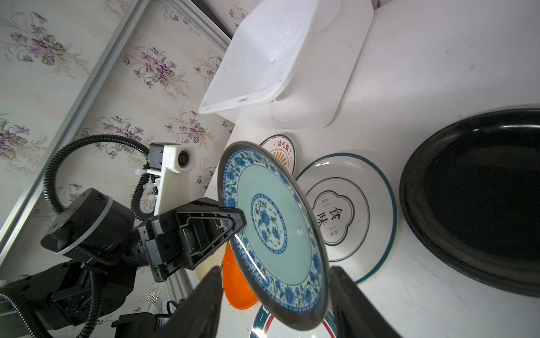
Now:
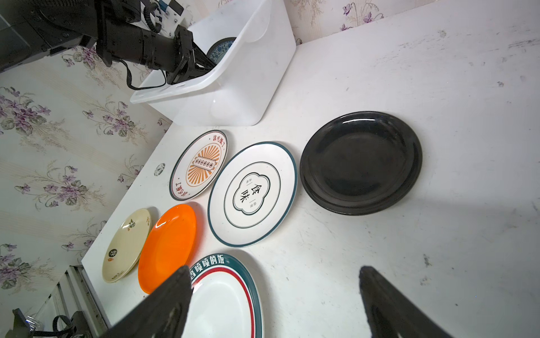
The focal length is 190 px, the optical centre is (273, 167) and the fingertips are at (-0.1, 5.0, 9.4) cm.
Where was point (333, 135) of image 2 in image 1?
[460, 148]
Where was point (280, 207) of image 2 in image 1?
[375, 245]
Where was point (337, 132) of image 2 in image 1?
[467, 144]
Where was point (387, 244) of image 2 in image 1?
out of view
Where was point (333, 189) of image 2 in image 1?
[458, 236]
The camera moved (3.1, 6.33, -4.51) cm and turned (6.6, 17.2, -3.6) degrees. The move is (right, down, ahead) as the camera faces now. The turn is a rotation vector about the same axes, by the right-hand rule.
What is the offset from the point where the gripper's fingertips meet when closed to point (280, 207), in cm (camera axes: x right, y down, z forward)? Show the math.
Same point in image 1: (375, 245)
Lens distortion: small
Corrected for the turn = (375, 245) rotated by (-6.6, -17.2, 3.6) degrees = (308, 267)
Shift in y = 267 - 207 = 60 px
Pixels from centre = 267 - 167 = 100 px
Depth = (focal length * move down - pixels from centre * move ahead) / shift = (190 * 6.33 - 100 * (-4.51)) / 60 = (1202.7 - (-451)) / 60 = 1653.7 / 60 = 27.6 cm
Right of the camera ≈ 1.1 cm
Down from the camera ≈ 5.4 cm
From the fingertips = (right, down, depth) - fingertips = (1.1, 5.4, 27.6) - (-0.1, 5.0, 9.4) = (1.2, 0.4, 18.2) cm
Would the fingertips close on that exact spot? no
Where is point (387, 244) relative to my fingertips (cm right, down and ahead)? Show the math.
Same point in image 1: out of view, so can't triangulate
Estimated depth ≈ 20.5 cm
Right of the camera ≈ 12.4 cm
Down from the camera ≈ 7.8 cm
From the fingertips = (right, down, depth) - fingertips = (12.4, 7.8, 20.5) - (-0.1, 5.0, 9.4) = (12.5, 2.8, 11.1) cm
Would the fingertips close on that exact spot? no
